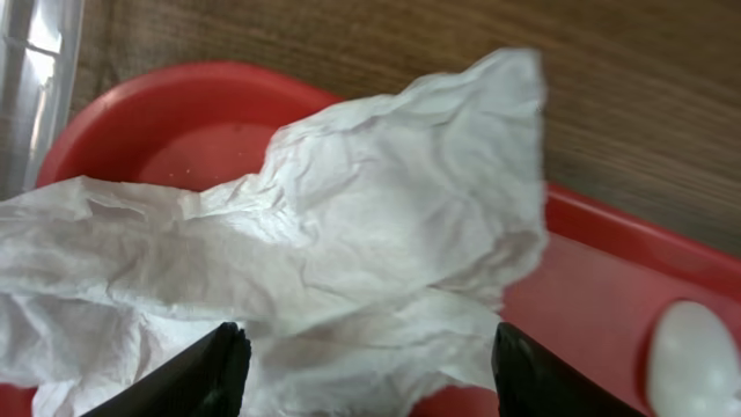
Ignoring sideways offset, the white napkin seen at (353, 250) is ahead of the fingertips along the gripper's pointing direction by 0.030 m.
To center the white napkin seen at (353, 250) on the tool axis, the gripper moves 0.005 m left and 0.008 m up.
